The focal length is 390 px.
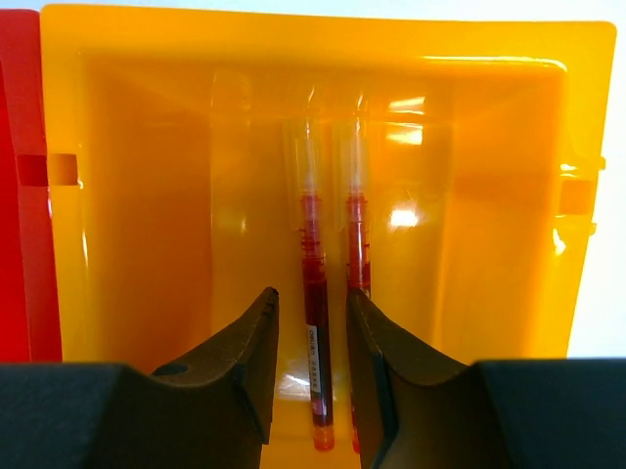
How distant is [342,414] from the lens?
16.5 centimetres

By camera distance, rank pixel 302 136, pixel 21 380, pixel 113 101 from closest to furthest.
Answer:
pixel 21 380 < pixel 113 101 < pixel 302 136

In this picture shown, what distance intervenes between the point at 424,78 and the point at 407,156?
5.5cm

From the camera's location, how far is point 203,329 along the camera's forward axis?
0.498ft

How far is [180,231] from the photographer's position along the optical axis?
0.420 feet

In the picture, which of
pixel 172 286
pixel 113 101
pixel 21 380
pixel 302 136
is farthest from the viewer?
pixel 302 136

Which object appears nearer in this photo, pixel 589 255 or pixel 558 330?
pixel 558 330

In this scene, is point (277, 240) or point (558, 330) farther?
point (277, 240)

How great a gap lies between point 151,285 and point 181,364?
41 mm

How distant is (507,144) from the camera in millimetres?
104

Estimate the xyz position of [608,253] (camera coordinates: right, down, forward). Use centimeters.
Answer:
(11.9, 0.7, 15.6)

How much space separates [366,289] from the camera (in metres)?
0.154

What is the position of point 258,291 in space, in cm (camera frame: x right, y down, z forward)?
(-2.5, 2.2, 15.9)

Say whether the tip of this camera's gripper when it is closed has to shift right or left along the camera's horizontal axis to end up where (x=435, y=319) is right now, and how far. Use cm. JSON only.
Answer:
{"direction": "right", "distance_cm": 5.0}

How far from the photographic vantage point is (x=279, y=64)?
90 millimetres

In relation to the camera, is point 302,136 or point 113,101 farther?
point 302,136

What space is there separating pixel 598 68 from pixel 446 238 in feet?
0.252

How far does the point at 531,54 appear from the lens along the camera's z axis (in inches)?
3.28

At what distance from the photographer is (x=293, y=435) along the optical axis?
16.8 centimetres

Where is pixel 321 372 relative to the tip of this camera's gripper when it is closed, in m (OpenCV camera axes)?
(0.003, 0.032, 0.010)

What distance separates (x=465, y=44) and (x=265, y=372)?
0.297ft

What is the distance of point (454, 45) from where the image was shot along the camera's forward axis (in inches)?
3.35

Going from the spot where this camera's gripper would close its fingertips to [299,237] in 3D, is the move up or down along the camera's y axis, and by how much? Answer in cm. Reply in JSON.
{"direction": "up", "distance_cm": 2.3}

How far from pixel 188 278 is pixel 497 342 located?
0.101m

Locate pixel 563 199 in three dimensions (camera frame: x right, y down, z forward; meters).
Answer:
(0.055, -0.008, 0.085)

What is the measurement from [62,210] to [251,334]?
0.168 ft

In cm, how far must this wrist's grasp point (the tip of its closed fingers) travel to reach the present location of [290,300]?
1.4
